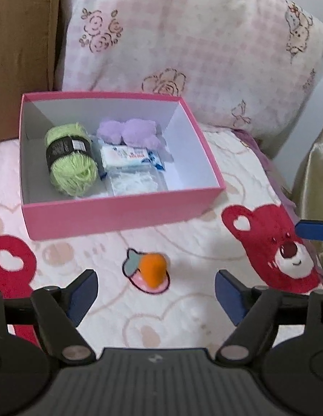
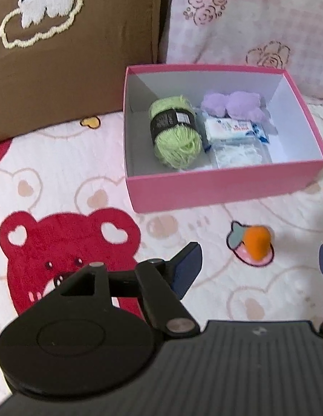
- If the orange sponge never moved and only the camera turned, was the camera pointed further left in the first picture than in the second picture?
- no
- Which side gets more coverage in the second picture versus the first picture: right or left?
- left
